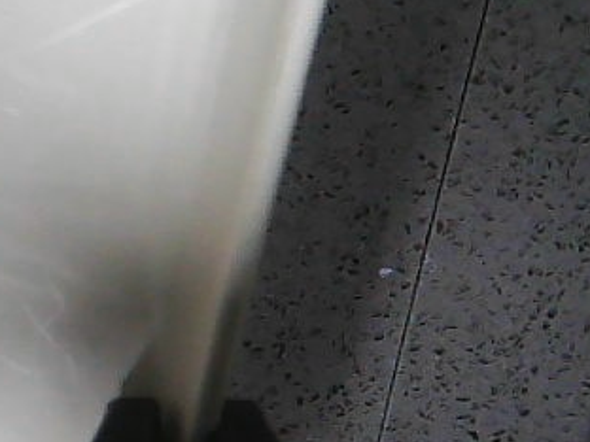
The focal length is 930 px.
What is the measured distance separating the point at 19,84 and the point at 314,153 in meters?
0.126

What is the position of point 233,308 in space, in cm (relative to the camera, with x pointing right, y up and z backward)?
(-0.8, -1.2, -13.0)

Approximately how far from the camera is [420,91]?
255 mm

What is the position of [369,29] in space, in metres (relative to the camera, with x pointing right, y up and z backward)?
(0.020, 0.051, -0.255)

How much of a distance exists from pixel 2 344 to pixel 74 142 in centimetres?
3.1

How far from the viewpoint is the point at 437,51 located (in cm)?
25.7

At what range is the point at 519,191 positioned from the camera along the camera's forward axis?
0.256m

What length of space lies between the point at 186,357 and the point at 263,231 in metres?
0.123

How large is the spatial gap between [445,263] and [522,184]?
0.029 metres

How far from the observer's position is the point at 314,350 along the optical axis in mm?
250

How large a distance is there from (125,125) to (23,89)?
0.052 ft

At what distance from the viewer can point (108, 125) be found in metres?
0.133

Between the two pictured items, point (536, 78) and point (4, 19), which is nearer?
point (4, 19)

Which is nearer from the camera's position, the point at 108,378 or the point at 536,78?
the point at 108,378

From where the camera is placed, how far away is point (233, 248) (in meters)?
0.132

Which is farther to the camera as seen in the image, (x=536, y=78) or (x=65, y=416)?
(x=536, y=78)

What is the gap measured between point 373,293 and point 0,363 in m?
0.134

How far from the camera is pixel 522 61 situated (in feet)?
0.846

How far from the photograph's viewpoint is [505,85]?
10.14 inches

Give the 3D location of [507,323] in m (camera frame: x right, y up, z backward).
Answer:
(0.055, -0.027, -0.252)

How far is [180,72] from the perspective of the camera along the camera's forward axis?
13.1 centimetres
